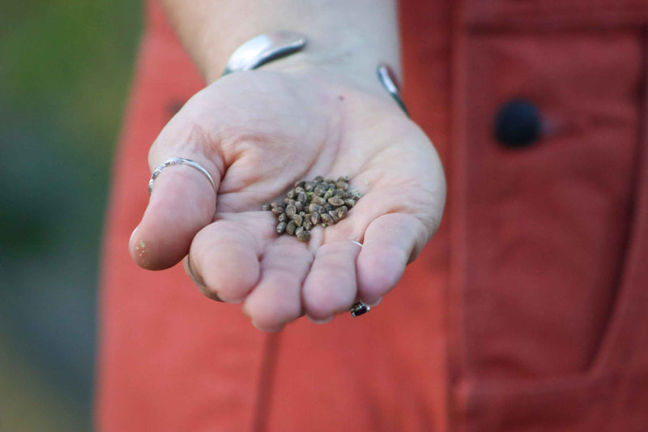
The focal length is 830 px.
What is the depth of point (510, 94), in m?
0.335
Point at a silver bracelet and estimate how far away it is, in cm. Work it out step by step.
Position in the image: (289, 47)
Edges: (239, 47), (394, 81)
Size in pixels = sqrt((394 - 239)^2 + (81 - 47)^2) = 159 px
True size ≈ 6.1 cm
Depth = focal length * true size / size in pixels = 830 * 6.1 / 159 = 31.8 cm
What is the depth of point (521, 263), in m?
0.343
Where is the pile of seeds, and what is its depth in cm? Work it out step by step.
Position in the image: (313, 206)
Edges: (277, 220), (356, 190)
Size in pixels = sqrt((356 - 277)^2 + (220 - 190)^2) = 85 px
True size ≈ 3.0 cm
Depth = focal length * true size / size in pixels = 830 * 3.0 / 85 = 29.3 cm
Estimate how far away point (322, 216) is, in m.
0.293
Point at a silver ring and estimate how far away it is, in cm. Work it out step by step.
Position in the image: (180, 163)
Edges: (153, 171), (208, 172)
Size in pixels = sqrt((208 - 153)^2 + (172 - 171)^2) = 55 px
True size ≈ 1.8 cm
Depth = focal length * true size / size in pixels = 830 * 1.8 / 55 = 27.2 cm
